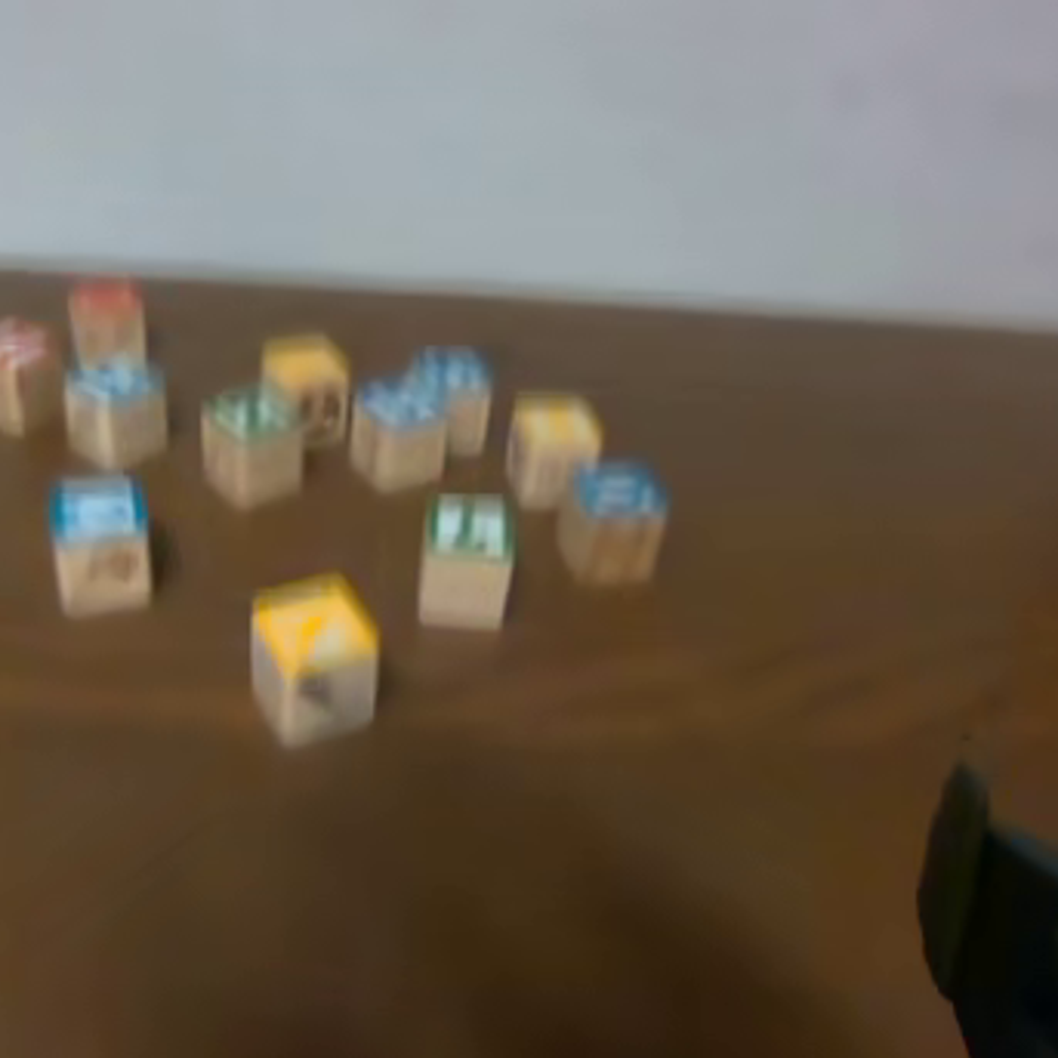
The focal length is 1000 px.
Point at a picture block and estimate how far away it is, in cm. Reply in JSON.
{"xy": [615, 510], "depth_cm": 36.5}
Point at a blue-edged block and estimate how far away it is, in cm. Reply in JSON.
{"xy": [100, 504], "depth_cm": 33.8}
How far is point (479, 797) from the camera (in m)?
0.291
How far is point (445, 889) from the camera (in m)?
0.265
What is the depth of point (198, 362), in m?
0.495
